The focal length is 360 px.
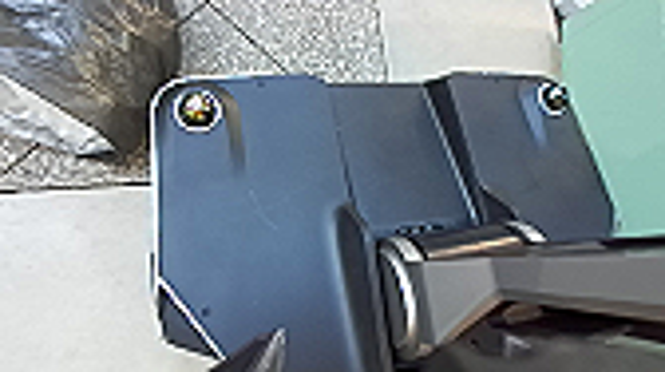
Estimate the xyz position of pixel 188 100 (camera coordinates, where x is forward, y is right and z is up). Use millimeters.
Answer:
(447, -179, 106)

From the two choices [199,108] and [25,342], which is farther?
[25,342]

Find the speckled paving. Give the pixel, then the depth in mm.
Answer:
[330, 33], 854 mm

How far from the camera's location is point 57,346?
2.016 feet

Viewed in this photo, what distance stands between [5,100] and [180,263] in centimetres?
45.9

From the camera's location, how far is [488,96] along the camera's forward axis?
0.581m

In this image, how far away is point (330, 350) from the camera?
1.316 feet

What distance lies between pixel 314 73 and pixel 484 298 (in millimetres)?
664

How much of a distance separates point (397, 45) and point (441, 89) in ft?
1.214

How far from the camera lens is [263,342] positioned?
11.6 cm

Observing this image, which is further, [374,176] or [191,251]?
[374,176]

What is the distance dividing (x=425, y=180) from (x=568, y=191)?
0.752ft

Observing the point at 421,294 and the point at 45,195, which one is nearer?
the point at 421,294

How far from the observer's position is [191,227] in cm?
41.8

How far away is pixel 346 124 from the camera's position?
0.550m

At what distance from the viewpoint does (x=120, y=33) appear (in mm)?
560

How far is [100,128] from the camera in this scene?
543 millimetres

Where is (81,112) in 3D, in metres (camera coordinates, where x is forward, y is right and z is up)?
(0.518, -0.362, 0.106)

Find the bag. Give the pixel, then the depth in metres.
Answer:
(124, 61), 0.561 metres
